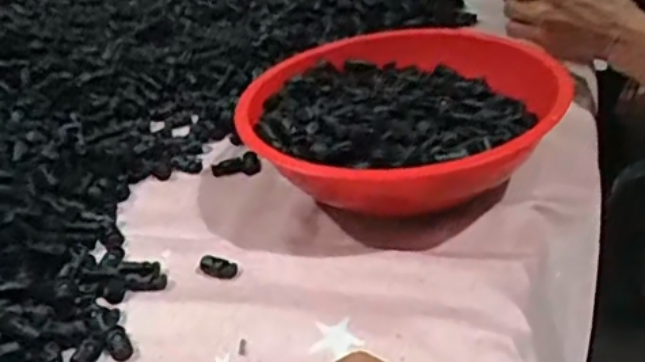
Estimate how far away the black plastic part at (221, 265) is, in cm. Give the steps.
Edges: (199, 263), (238, 273)
True size ≈ 2.9 cm
Apparent size = √((238 - 199)² + (273 - 263)²) = 40 px
Focal length ≈ 760 px
Distance from the camera = focal length × true size / apparent size = 760 × 2.9 / 40 = 55.1 cm
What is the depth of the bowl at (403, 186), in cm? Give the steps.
Edges: (234, 111), (573, 98)
True size ≈ 27.3 cm
Apparent size = √((573 - 234)² + (111 - 98)²) = 339 px
Distance from the camera = focal length × true size / apparent size = 760 × 27.3 / 339 = 61.2 cm
